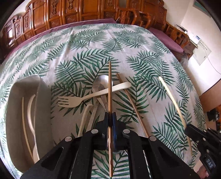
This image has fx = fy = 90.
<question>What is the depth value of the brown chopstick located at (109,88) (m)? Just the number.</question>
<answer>0.149</answer>
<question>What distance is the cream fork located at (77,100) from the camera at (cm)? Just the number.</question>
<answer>16.2</answer>
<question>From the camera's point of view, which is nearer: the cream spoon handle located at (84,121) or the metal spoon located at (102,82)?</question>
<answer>cream spoon handle</answer>
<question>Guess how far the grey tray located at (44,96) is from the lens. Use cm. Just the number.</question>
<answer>12.7</answer>
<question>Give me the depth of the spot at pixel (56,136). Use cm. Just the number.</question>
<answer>12.5</answer>
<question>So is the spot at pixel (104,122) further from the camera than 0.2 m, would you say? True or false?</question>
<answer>False</answer>
